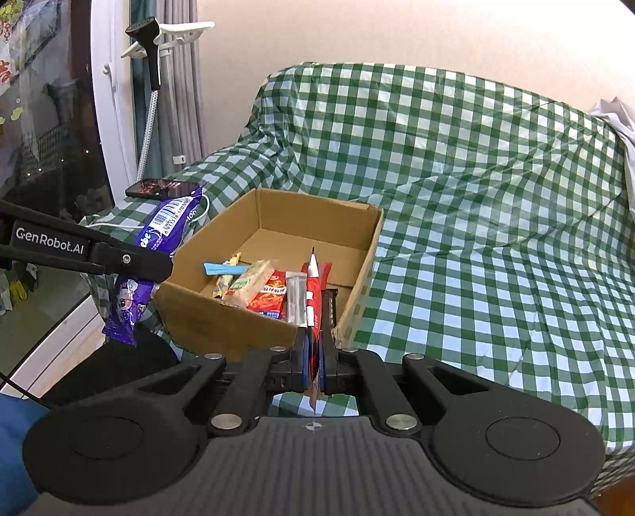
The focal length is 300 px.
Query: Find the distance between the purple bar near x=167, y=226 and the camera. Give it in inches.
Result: The camera is 6.9in from the purple bar near x=167, y=226.
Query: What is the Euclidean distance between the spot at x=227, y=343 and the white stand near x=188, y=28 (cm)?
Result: 85.8cm
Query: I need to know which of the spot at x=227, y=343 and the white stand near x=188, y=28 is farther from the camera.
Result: My answer is the white stand near x=188, y=28.
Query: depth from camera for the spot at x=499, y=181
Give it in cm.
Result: 64.9cm from the camera.
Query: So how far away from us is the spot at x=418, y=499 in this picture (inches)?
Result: It's roughly 1.4in from the lens.
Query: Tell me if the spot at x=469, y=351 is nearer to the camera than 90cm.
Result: yes
